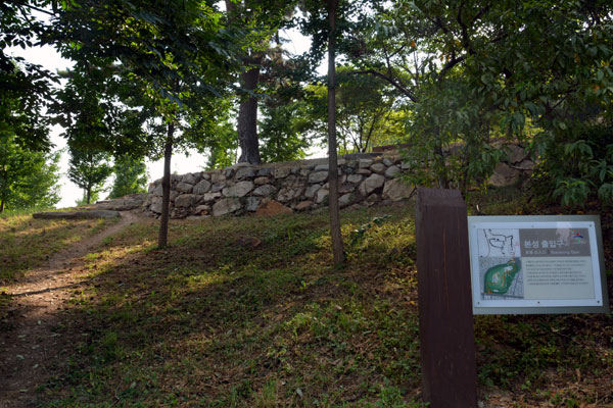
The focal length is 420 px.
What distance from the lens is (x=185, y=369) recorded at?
13.4 feet

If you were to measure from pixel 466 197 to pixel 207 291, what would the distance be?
12.4 feet

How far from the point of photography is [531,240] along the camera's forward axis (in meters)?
2.99

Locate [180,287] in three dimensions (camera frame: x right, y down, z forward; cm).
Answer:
(-194, 128, 643)

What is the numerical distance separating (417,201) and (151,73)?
3.44 metres

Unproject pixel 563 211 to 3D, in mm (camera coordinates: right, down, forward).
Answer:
(3244, 97, 5281)

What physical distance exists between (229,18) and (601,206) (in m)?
6.49

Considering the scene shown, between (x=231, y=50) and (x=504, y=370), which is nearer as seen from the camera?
(x=504, y=370)

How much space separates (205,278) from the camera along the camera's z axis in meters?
6.65

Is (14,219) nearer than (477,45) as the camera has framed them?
No

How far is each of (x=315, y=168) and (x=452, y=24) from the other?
648 centimetres

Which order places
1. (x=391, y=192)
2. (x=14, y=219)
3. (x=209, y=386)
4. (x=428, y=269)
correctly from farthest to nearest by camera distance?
1. (x=14, y=219)
2. (x=391, y=192)
3. (x=209, y=386)
4. (x=428, y=269)

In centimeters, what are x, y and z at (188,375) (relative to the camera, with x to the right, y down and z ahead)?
(-112, 163, 397)

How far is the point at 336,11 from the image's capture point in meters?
6.56

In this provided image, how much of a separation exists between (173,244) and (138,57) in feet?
17.2

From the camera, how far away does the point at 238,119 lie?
43.7ft

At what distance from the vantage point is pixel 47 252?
8.96 metres

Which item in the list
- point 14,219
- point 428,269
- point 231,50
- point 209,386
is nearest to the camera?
point 428,269

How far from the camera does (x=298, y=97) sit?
21.6 ft

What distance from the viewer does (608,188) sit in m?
3.09

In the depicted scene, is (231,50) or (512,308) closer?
(512,308)

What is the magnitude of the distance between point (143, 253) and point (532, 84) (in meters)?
7.57

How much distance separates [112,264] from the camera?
8.03 m
